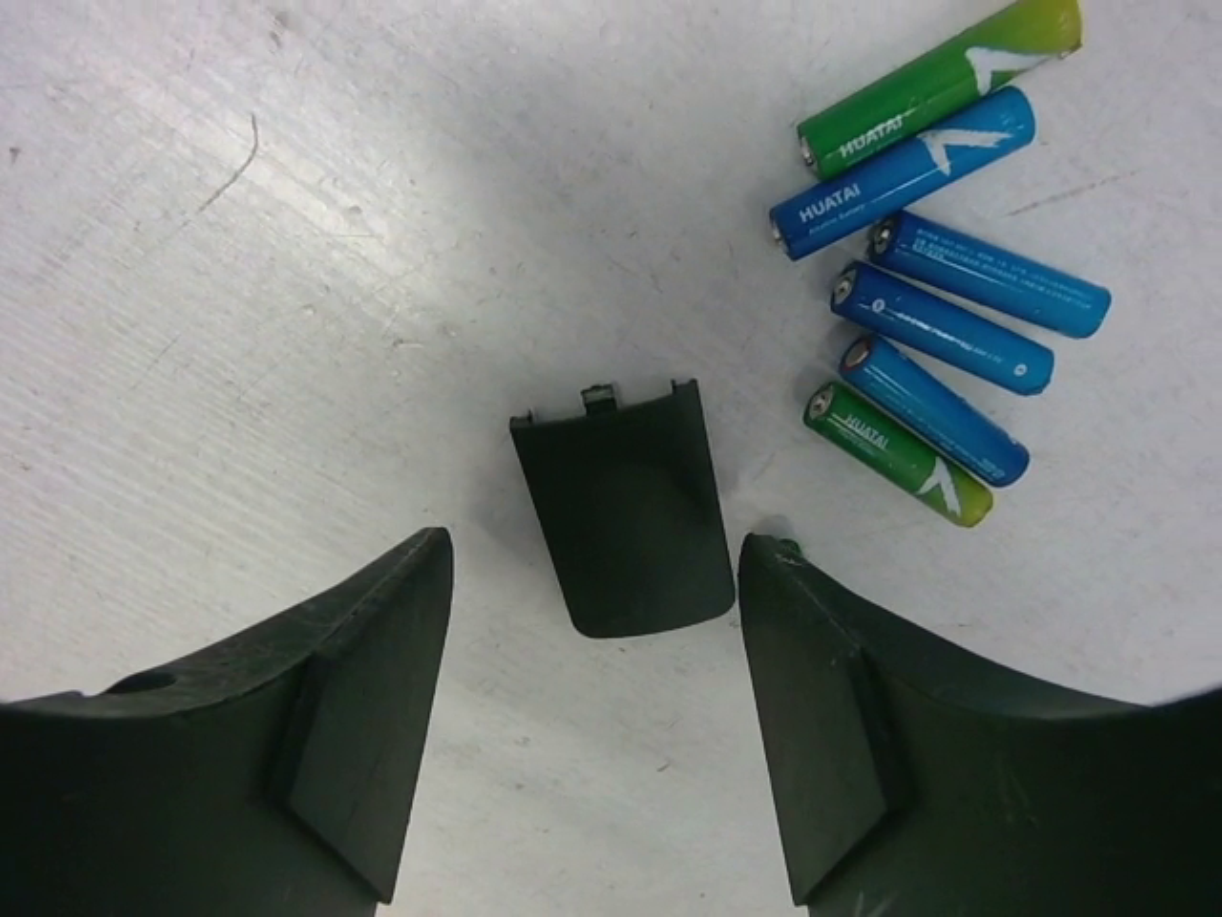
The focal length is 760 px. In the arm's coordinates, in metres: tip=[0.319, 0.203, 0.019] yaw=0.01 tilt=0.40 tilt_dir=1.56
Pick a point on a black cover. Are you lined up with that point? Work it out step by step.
Black cover: pixel (621, 482)
Where the gripper would land: (592, 525)
Offset right in the picture ≈ 0.006 m
Offset up in the picture ≈ 0.010 m
Picture right, in the arm's axes = (cos(yaw), sin(yaw)) = (cos(0.01), sin(0.01)) = (1.000, 0.010)
Picture up, in the arm's axes = (-sin(yaw), cos(yaw)) = (-0.010, 1.000)
Move = offset right · picture right + offset up · picture up = 0.006 · (1.000, 0.010) + 0.010 · (-0.010, 1.000) = (0.006, 0.010) m
New position = tip + move = (0.319, 0.203) + (0.006, 0.010) = (0.325, 0.213) m
Length of the move = √(0.006² + 0.010²) = 0.012 m
Lined up (within 0.02 m)? 0.012 < 0.02, so yes
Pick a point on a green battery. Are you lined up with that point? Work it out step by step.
Green battery: pixel (1033, 33)
Where the gripper would land: (592, 525)
Offset right in the picture ≈ 0.068 m
Offset up in the picture ≈ 0.090 m
Picture right, in the arm's axes = (cos(yaw), sin(yaw)) = (cos(0.01), sin(0.01)) = (1.000, 0.010)
Picture up, in the arm's axes = (-sin(yaw), cos(yaw)) = (-0.010, 1.000)
Move = offset right · picture right + offset up · picture up = 0.068 · (1.000, 0.010) + 0.090 · (-0.010, 1.000) = (0.067, 0.091) m
New position = tip + move = (0.319, 0.203) + (0.067, 0.091) = (0.386, 0.294) m
Length of the move = √(0.067² + 0.091²) = 0.113 m
Lined up (within 0.02 m)? 0.113 ≥ 0.02, so no
